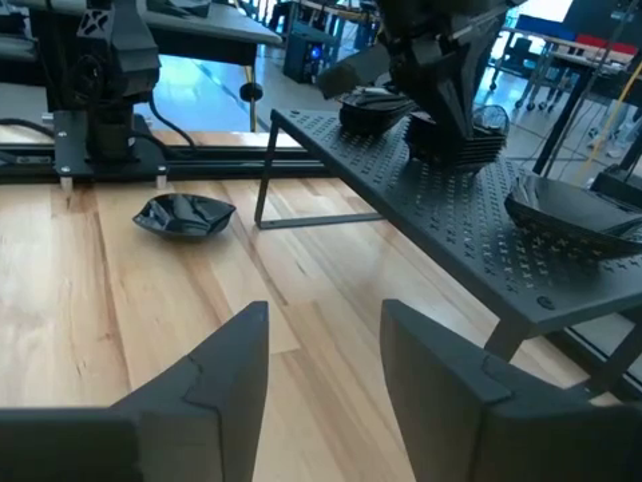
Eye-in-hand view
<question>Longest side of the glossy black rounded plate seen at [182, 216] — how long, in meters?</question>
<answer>0.098 metres</answer>
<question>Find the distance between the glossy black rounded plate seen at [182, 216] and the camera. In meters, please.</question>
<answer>0.451 metres</answer>
